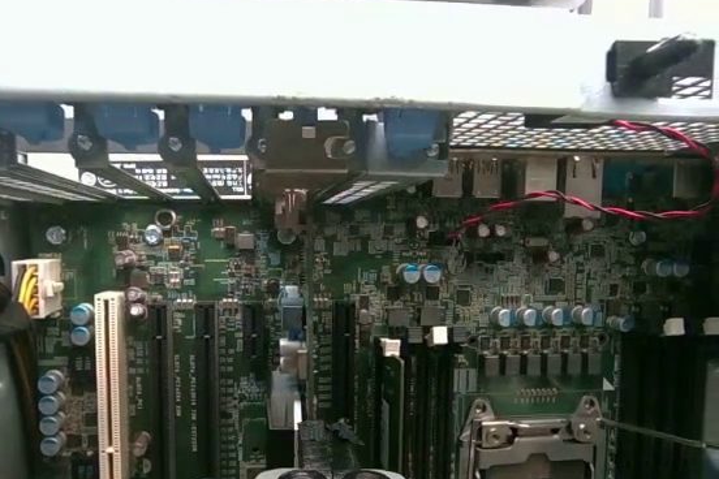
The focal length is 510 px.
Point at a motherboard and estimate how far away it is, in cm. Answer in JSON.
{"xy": [448, 348], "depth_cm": 23.7}
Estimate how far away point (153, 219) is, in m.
0.225
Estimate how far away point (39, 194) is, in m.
0.185
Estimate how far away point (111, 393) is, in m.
0.218
